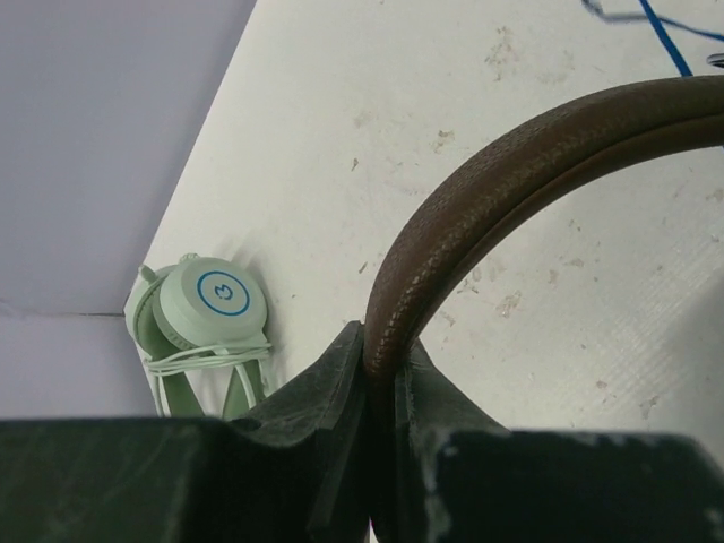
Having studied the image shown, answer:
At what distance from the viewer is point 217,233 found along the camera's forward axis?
1.951ft

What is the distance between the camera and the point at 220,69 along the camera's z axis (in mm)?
618

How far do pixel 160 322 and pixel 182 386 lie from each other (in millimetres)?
125

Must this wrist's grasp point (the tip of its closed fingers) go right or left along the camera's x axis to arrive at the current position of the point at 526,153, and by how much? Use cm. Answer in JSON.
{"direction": "right", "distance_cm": 2.5}

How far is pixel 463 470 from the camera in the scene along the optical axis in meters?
0.032

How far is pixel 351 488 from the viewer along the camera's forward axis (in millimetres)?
84

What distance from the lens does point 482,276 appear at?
1.078ft

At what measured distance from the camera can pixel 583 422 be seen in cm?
27.1

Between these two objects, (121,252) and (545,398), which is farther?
(121,252)

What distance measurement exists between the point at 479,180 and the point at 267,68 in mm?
508

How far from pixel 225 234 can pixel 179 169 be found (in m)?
0.171

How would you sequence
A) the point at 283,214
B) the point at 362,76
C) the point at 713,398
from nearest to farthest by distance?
the point at 713,398
the point at 362,76
the point at 283,214

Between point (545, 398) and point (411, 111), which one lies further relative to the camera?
point (411, 111)

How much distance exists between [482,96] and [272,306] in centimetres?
28.8

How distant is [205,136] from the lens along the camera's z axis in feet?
2.083

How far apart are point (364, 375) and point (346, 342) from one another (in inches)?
0.80

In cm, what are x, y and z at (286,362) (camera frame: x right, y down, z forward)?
(-7.1, 8.8, 47.9)

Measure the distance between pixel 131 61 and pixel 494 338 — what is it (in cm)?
50.7

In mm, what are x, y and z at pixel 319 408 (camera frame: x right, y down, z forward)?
(-7, 23, 83)

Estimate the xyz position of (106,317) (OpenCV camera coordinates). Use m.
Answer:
(-0.400, 0.072, 0.801)

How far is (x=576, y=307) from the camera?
0.280 meters

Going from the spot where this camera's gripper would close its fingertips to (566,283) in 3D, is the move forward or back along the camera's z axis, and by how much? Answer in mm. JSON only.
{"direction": "forward", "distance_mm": 137}

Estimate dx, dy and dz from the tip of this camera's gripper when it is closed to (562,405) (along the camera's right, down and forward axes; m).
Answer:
(0.113, 0.061, 0.132)

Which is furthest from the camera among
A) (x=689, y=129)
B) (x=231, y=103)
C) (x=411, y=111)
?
(x=231, y=103)

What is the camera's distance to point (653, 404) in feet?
0.807

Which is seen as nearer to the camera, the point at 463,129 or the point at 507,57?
the point at 507,57

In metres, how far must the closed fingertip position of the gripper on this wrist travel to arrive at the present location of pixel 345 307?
0.276
